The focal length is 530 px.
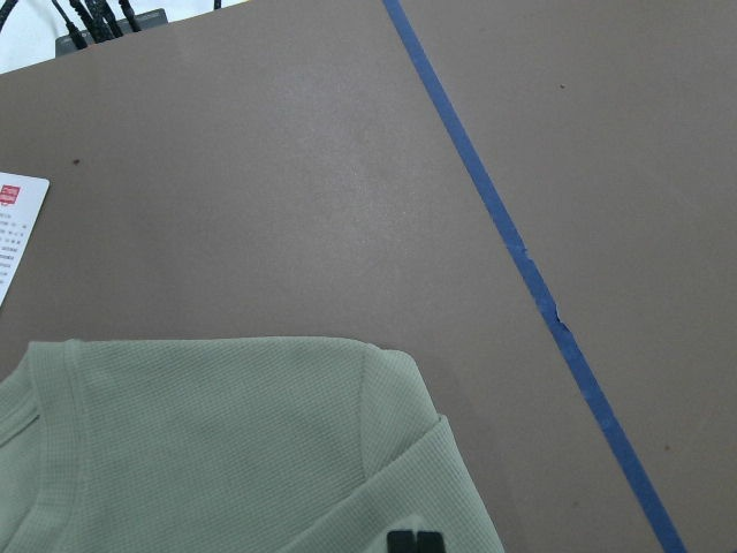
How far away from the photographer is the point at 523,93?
1.090 ft

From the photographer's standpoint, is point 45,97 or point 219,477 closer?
point 219,477

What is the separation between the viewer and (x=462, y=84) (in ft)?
1.095

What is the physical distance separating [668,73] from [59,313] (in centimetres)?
39.0

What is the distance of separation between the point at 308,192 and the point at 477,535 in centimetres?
19.5

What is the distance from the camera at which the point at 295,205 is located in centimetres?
30.4

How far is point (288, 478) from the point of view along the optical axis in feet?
0.827

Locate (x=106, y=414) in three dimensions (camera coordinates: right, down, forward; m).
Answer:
(-0.130, 0.069, 0.262)

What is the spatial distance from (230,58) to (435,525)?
29.3 centimetres

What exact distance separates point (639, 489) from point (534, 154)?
18.8 cm

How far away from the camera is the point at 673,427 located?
0.266 m

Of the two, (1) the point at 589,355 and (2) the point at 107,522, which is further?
(1) the point at 589,355

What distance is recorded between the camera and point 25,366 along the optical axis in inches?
10.60

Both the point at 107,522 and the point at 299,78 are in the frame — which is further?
the point at 299,78

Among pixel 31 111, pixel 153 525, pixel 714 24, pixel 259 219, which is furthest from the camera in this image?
pixel 714 24

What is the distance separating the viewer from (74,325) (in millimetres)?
278

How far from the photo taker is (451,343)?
0.279 m

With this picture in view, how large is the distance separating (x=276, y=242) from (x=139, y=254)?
75 millimetres

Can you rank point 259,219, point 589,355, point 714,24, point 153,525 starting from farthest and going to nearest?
point 714,24 → point 259,219 → point 589,355 → point 153,525

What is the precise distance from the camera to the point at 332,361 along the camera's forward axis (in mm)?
269

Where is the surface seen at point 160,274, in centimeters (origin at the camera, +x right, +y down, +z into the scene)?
(-11.3, 0.0, 28.8)

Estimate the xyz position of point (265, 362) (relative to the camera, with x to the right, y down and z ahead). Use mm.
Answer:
(-53, 45, 272)

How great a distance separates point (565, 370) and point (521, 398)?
0.028m
